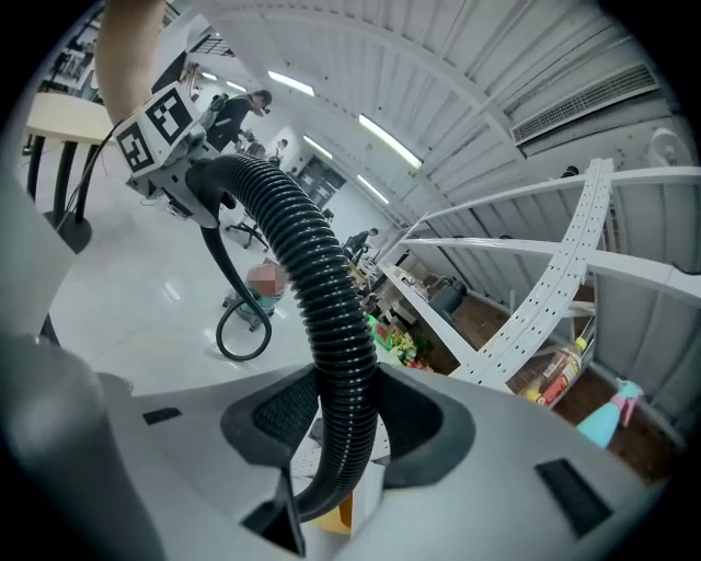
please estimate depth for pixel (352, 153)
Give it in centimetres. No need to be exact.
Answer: 399 cm.
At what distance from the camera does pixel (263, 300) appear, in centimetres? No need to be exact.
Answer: 111 cm.
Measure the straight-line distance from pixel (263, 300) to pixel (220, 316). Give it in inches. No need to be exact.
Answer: 14 in.
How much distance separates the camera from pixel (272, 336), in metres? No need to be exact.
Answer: 1.26 m.
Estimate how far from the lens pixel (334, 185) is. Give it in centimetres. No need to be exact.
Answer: 569 cm.
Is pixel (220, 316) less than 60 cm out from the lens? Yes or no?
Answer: No.
